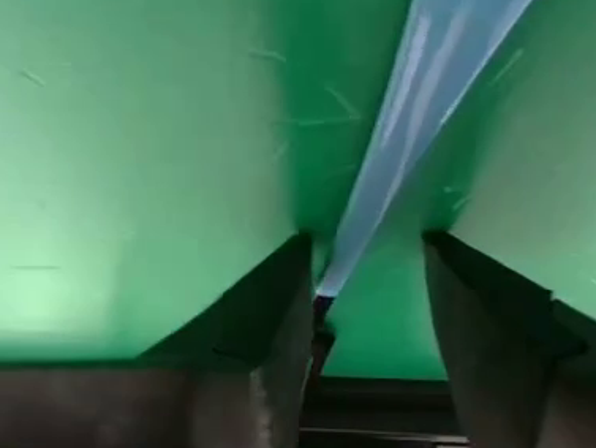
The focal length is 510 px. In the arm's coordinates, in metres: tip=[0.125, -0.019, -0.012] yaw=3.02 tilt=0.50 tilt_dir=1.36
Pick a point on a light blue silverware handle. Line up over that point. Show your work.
Light blue silverware handle: pixel (452, 27)
Where the gripper would land: (375, 257)
Error right in the image ≈ 0.006 m
Error up in the image ≈ 0.058 m
Image right, in the arm's axes = (cos(yaw), sin(yaw)) = (cos(3.02), sin(3.02)) = (-0.993, 0.121)
Image up, in the arm's axes = (-sin(yaw), cos(yaw)) = (-0.121, -0.993)
Move = error right × image right + error up × image up = 0.006 × (-0.993, 0.121) + 0.058 × (-0.121, -0.993) = (-0.013, -0.057) m
Target = tip + move = (0.125, -0.019) + (-0.013, -0.057) = (0.112, -0.076) m
Length of the move = √((-0.013)² + (-0.057)²) = 0.058 m
Lined up before the move (within 0.02 m)? 0.058 ≥ 0.02, so no
